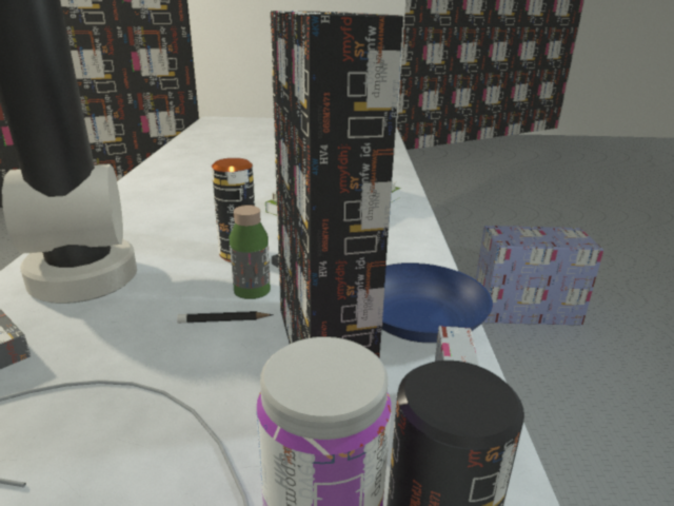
Q: what is distance of the surface at 646,342 to the camera
1: 27.7 centimeters
2: 181.0 centimeters
3: 96.8 centimeters
4: 51.7 centimeters
A: 2
Q: The can seen at 231,196 to the surface at 71,179, how far?
1: 9.0 centimeters
2: 18.0 centimeters
A: 2
Q: Which would the camera see as farther away: the can seen at 231,196 or the jar seen at 323,425?
1: the jar
2: the can
A: 2
